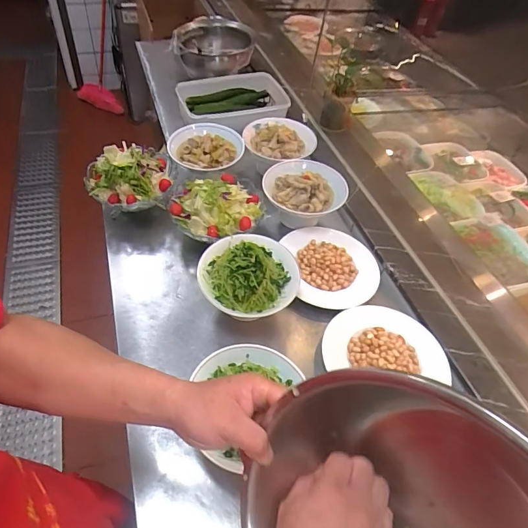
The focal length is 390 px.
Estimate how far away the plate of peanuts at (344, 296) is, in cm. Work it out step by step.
Edges: (280, 239), (377, 289)
True size ≈ 24.1 cm
Size in the image = √((377 − 280)² + (289 − 239)²) = 109 px
Distance from the camera = focal length × true size ÷ size in the image = 390 × 24.1 ÷ 109 = 86.2 cm
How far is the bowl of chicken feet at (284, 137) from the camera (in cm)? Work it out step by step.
Edges: (243, 139), (317, 140)
True size ≈ 20.1 cm
Size in the image = √((317 − 243)² + (140 − 139)²) = 74 px
Distance from the camera = focal length × true size ÷ size in the image = 390 × 20.1 ÷ 74 = 105.9 cm
